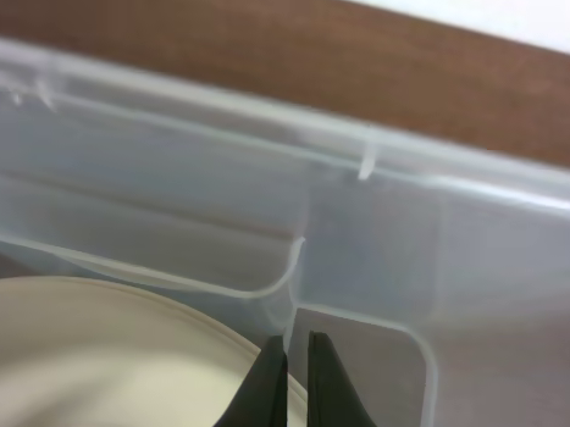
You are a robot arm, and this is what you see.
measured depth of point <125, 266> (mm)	189
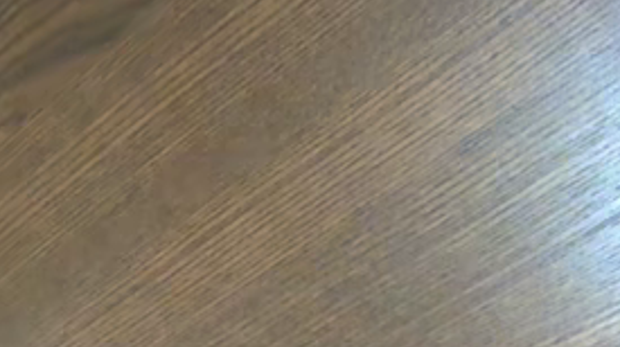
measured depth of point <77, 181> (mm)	250
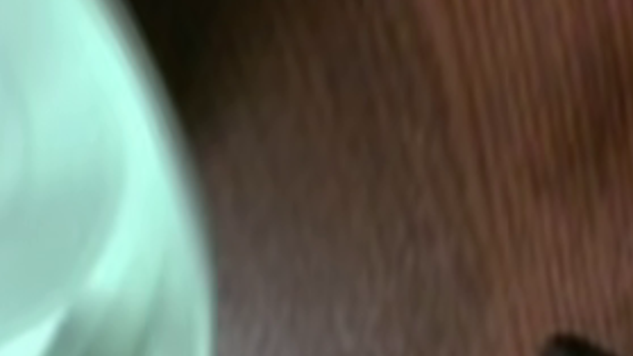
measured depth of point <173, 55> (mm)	103
